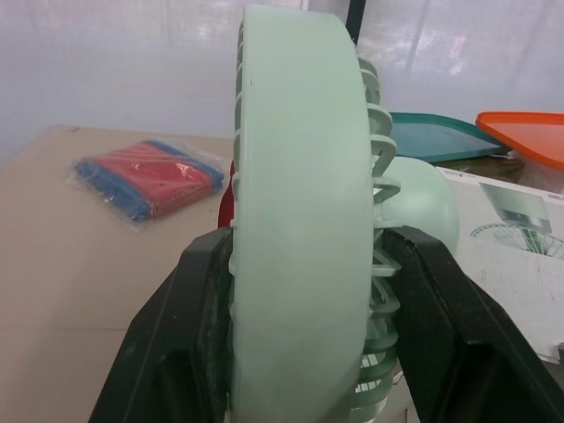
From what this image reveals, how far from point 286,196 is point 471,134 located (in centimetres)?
53.1

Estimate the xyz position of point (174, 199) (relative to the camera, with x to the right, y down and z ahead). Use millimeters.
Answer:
(-111, -12, 378)

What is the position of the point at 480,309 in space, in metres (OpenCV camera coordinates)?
(0.034, 0.017, 0.062)

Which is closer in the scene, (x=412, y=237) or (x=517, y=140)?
(x=412, y=237)

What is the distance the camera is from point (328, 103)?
7.4cm

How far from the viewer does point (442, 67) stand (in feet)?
2.355

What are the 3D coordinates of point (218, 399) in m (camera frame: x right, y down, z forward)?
(-0.011, 0.033, 0.065)

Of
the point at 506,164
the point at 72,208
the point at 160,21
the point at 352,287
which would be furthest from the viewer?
the point at 160,21

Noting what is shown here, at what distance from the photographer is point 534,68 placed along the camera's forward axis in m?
0.725

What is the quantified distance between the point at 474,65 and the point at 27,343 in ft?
2.702

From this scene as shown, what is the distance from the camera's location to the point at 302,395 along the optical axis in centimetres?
6.6

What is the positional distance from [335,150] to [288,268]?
0.96 inches

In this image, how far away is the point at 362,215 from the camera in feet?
0.222

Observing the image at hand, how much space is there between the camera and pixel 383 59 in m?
0.704

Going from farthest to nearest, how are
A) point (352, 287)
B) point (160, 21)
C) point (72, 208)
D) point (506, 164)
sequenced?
point (160, 21)
point (506, 164)
point (72, 208)
point (352, 287)

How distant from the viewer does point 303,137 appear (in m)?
0.071

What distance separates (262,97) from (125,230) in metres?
0.321

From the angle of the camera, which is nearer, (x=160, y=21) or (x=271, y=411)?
(x=271, y=411)

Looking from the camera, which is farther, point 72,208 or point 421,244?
point 72,208

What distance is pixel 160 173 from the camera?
407mm

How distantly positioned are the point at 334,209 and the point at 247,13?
0.179 feet

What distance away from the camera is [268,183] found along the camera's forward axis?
0.068 meters
